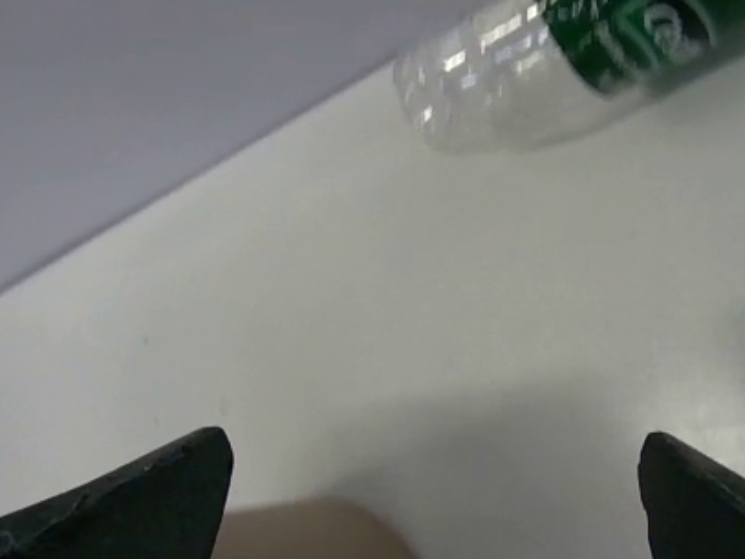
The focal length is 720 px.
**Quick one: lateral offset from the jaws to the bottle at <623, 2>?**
54 millimeters right

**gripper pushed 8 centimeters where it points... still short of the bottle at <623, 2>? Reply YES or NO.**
YES

